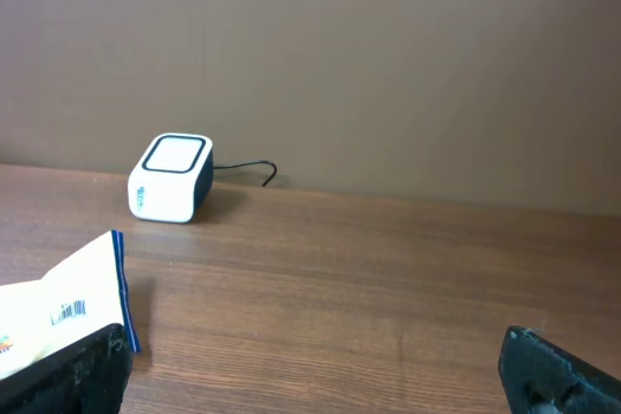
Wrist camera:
**Question:** How far in front of the tool tip does the printed barcode sit along the gripper's axis, ignoring sideways offset? I need it in centimeters. Number only.
**Answer:** 18.5

**Question:** To center the gripper on the printed barcode, go left or right?
**Answer:** left

